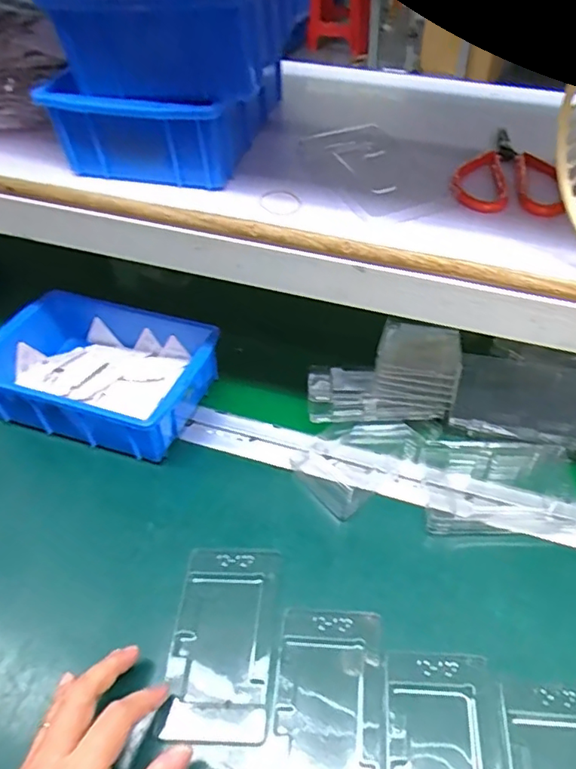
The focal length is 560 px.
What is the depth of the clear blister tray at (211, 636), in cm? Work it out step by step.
Endpoints: (228, 549), (211, 744)
True span ~ 14.2 cm
Apparent span = sqrt((228 - 211)**2 + (744 - 549)**2) = 196 px
Depth = focal length * true span / apparent span = 560 * 14.2 / 196 = 40.6 cm
